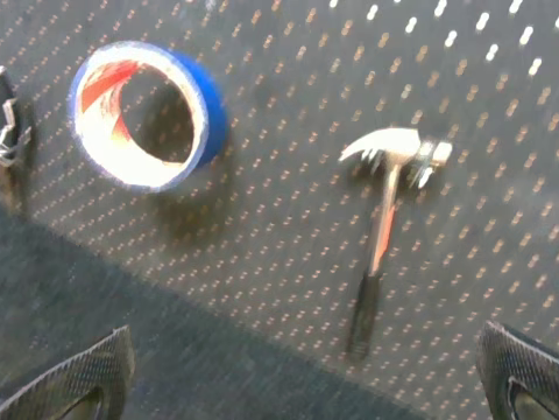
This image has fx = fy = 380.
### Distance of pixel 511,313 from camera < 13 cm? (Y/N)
N

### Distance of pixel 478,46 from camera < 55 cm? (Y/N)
Y

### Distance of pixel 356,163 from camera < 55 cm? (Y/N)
Y

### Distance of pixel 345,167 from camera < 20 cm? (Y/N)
N

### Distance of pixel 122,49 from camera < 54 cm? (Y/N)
Y

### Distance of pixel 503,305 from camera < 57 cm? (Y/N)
Y

